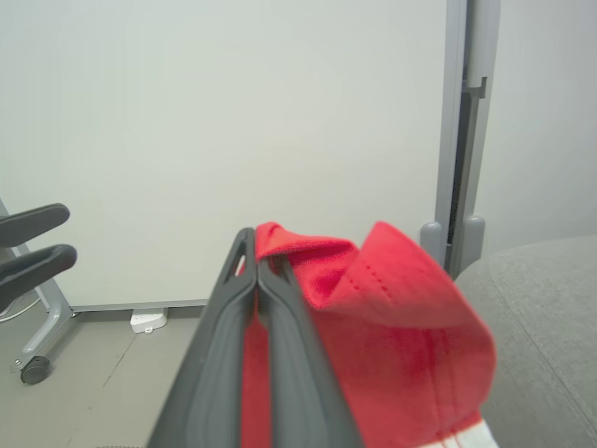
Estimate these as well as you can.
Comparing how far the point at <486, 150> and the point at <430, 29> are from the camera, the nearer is the point at <430, 29>.
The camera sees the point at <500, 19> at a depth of 49 centimeters.
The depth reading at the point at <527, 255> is 37 centimeters.
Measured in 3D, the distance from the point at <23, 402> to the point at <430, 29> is 111 centimeters.
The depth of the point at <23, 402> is 61 centimeters.
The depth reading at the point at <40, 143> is 56 centimeters.
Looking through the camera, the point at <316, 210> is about 63 centimeters away.
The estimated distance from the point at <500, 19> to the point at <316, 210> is 42 centimeters.
